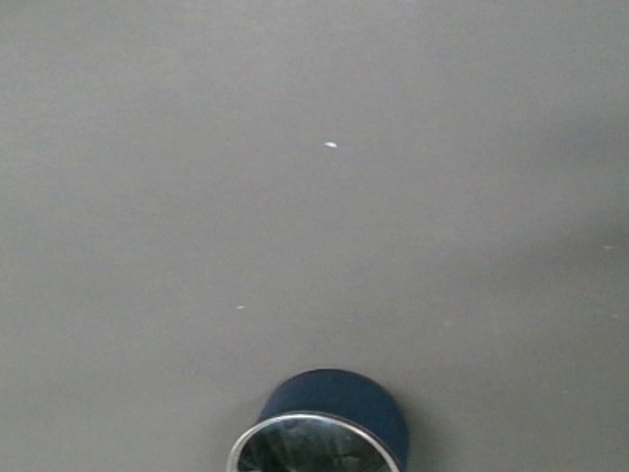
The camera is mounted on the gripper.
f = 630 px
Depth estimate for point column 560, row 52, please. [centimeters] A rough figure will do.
Approximately 48 cm.
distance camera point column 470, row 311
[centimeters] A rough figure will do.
Approximately 56 cm.
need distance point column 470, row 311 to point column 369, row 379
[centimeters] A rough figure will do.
Approximately 13 cm.
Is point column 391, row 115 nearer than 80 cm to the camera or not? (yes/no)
Yes.
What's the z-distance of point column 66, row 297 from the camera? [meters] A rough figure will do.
Approximately 0.67 m.
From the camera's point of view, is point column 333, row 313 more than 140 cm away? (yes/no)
No.
